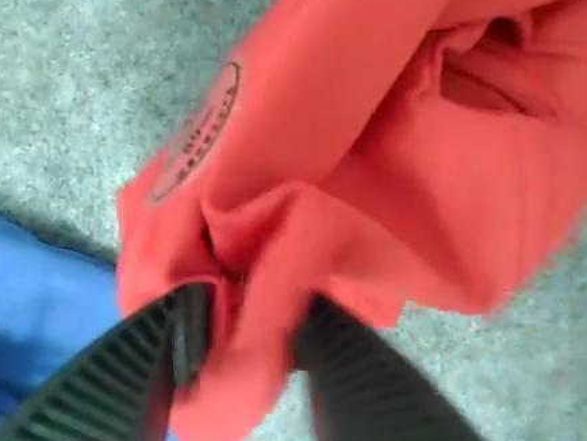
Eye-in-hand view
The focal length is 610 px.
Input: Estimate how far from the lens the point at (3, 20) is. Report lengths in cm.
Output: 15.1 cm
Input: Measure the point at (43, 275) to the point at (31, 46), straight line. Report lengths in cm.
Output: 6.5 cm
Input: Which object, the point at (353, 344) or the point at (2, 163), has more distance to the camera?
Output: The point at (2, 163)
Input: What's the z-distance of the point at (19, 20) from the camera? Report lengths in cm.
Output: 15.1 cm
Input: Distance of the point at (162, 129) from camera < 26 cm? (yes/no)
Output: Yes
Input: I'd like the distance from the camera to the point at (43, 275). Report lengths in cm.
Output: 17.3 cm
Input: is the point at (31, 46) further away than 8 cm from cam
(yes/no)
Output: Yes
